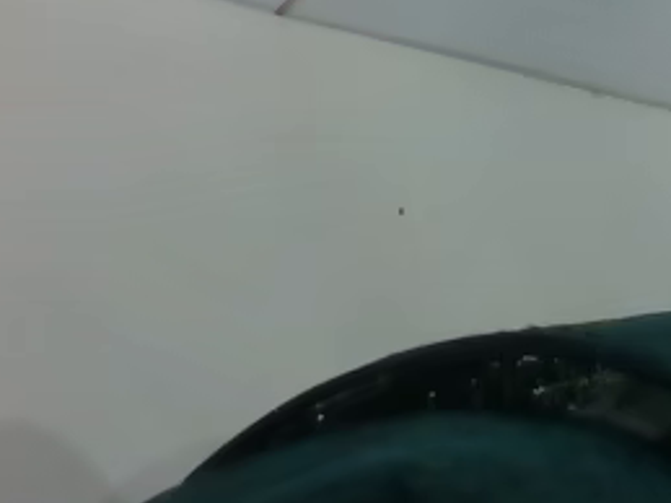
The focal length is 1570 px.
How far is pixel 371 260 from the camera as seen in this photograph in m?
0.443

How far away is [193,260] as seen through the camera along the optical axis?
0.400 m

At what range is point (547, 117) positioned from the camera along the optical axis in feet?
1.786

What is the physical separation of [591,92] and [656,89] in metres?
0.029

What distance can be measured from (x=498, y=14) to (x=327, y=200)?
10.7cm

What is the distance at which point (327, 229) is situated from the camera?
43.9 centimetres

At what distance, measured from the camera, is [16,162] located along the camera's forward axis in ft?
1.255

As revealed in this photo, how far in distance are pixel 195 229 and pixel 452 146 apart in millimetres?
120

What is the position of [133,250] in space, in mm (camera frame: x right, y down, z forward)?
(-49, 0, 389)

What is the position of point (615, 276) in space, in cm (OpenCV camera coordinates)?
(9.2, 0.8, 51.7)

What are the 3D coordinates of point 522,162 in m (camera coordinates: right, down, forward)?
(0.061, -0.029, 0.519)

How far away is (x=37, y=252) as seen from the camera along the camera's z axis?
37.0 centimetres

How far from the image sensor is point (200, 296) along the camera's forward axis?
395mm

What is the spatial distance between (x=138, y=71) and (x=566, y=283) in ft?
0.502

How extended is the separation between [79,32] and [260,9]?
0.074 meters

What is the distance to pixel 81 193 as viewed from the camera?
1.279 ft

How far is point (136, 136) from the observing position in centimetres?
41.3
